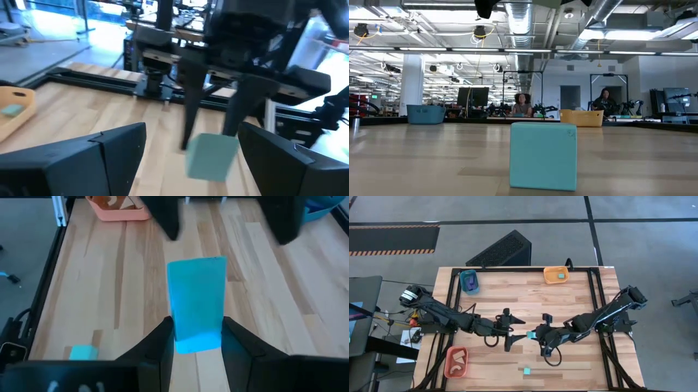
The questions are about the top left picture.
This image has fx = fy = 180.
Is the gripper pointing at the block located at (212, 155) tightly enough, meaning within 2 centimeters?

No.

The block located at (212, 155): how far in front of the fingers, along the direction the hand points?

0.5 inches.

